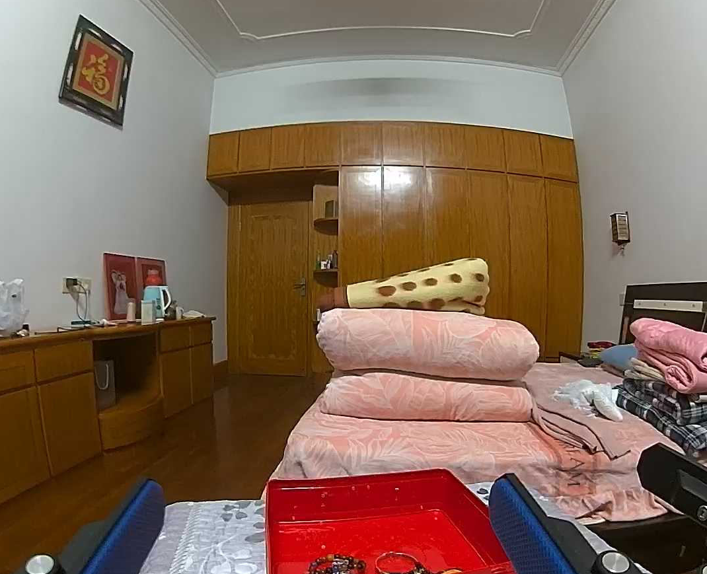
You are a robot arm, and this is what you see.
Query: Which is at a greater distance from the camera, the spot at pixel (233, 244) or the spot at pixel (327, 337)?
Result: the spot at pixel (233, 244)
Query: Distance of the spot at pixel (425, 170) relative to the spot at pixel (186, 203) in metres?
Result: around 2.15m
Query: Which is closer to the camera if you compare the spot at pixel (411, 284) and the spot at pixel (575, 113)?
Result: the spot at pixel (411, 284)
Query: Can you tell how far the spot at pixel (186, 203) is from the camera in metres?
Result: around 3.39m
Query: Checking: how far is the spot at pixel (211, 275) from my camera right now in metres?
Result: around 3.89m
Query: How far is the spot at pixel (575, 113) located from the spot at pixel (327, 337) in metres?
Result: around 3.73m
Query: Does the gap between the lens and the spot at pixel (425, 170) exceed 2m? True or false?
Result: true
